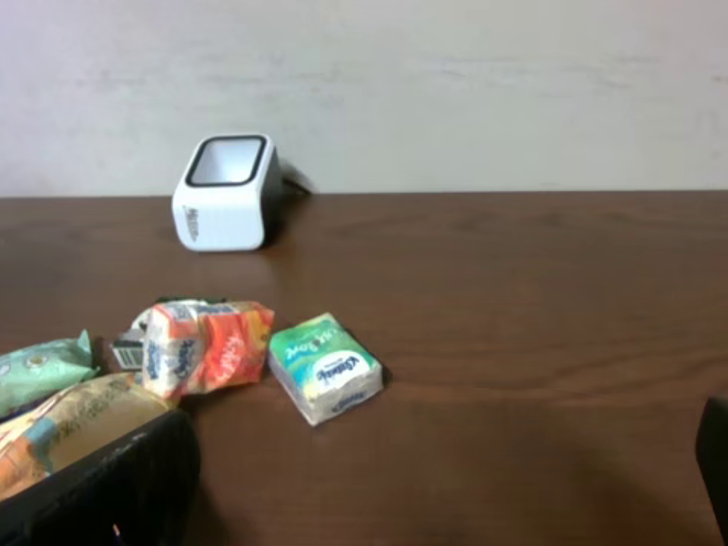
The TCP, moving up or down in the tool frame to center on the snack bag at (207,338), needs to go 0.096 m down.
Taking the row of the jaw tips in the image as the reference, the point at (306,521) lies below it.
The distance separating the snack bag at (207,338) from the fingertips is 0.258 m.
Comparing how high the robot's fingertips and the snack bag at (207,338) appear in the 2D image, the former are lower.
